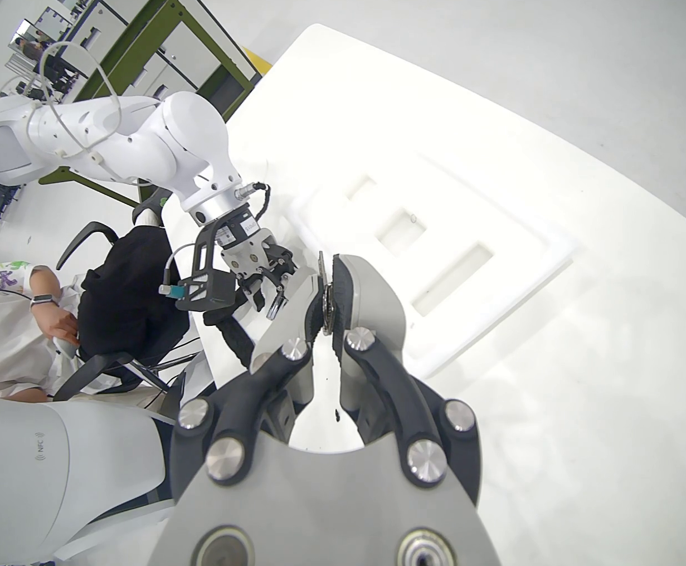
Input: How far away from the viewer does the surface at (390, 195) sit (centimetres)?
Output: About 34.7 cm.
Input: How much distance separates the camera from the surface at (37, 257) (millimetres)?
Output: About 2655 mm.
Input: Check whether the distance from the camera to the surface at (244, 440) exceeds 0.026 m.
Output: Yes.
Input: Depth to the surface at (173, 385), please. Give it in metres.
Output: About 0.865 m.
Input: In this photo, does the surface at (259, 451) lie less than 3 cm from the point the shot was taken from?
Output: No.
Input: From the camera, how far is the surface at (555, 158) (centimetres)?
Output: About 29.8 cm.
